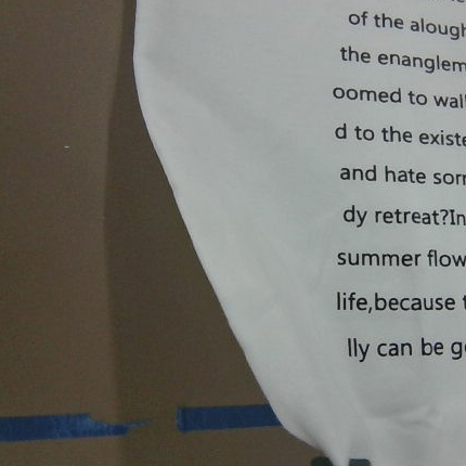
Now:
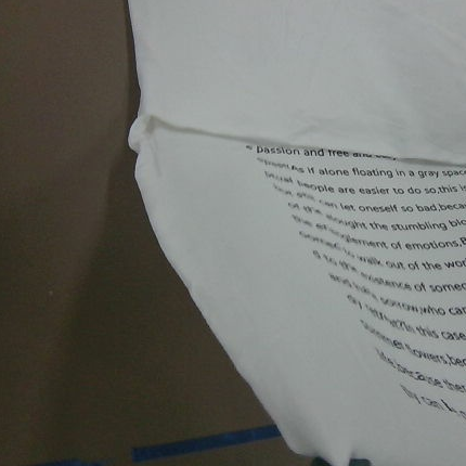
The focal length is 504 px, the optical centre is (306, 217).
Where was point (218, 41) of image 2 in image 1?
out of view
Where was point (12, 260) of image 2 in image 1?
[9, 92]
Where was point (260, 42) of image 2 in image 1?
out of view
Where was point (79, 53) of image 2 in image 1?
out of view
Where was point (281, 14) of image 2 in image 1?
out of view
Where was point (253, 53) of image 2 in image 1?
out of view
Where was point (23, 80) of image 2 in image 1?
out of view
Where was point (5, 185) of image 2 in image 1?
out of view
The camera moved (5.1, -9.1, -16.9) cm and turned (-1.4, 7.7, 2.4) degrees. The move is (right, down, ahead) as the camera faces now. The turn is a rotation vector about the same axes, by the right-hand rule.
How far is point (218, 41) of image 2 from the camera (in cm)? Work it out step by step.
In image 1: out of view, so can't triangulate
Depth by eye ≈ 46.8 cm
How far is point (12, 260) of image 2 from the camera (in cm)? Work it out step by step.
In image 1: (9, 92)
Lens distortion: small
Without the rotation = (9, 92) rotated by (1.4, -7.7, -2.4) degrees = (-99, 81)
Shift in y = 81 − 260 = -179 px
Pixels from centre = 81 − 217 = -136 px
Depth = (focal length × move down − pixels from centre × move ahead) / shift = (504 × (-9.1) − (-136) × (-16.9)) / (-179) = (-4586.4 − 2298.4) / (-179) = -6884.8 / (-179) = 38.5 cm
